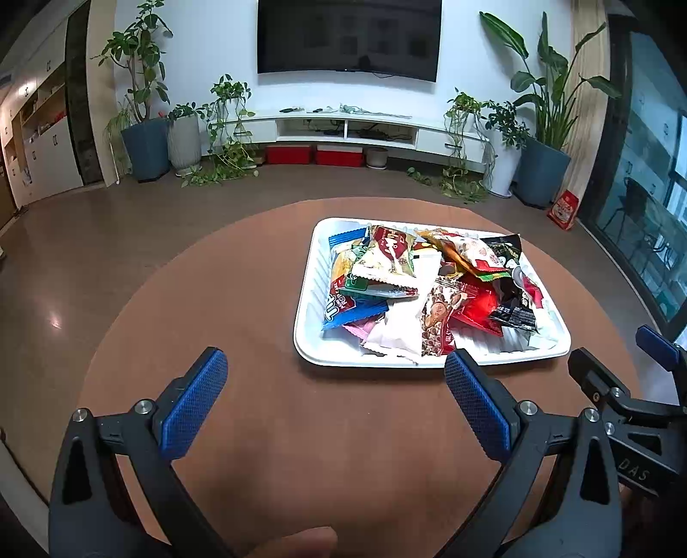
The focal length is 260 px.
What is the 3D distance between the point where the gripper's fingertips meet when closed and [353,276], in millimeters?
84

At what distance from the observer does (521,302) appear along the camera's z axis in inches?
7.42

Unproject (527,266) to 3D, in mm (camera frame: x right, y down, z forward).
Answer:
(235, -11, 264)

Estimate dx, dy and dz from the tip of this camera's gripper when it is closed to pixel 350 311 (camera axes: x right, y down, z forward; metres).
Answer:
(0.012, -0.005, 0.087)

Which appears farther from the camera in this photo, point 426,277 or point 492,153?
point 492,153

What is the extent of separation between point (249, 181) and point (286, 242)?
4.677ft

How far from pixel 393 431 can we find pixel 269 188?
1506 millimetres

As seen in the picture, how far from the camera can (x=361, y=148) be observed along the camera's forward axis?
166.0 centimetres

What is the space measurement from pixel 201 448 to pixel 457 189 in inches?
69.71

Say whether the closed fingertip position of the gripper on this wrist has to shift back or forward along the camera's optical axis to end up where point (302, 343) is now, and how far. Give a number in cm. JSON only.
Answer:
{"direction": "forward", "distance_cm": 5.8}

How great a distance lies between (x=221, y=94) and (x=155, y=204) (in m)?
0.845

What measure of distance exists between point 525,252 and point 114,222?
199.1 cm

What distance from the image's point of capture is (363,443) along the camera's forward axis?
155mm

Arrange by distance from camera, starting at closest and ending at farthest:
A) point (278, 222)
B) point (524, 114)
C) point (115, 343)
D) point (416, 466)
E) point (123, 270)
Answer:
point (416, 466), point (115, 343), point (278, 222), point (123, 270), point (524, 114)

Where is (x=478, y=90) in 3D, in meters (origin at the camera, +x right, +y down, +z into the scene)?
(1.006, -1.309, 1.332)

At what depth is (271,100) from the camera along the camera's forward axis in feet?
5.164

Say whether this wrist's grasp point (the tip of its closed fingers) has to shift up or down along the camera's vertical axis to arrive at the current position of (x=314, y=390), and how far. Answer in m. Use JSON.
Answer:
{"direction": "down", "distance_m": 0.052}

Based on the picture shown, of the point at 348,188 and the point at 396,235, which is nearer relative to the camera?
the point at 396,235

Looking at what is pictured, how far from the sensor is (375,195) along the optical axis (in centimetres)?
142.6

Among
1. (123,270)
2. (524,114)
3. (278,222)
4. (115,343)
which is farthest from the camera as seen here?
(524,114)

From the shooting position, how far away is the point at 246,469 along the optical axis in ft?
0.441

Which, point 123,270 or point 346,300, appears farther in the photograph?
point 123,270

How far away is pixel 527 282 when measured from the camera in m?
0.218

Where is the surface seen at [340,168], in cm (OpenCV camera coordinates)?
(2.8, -73.5, 171.1)

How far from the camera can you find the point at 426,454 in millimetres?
146

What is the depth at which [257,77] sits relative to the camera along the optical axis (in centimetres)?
145.0

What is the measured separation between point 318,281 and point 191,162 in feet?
6.390
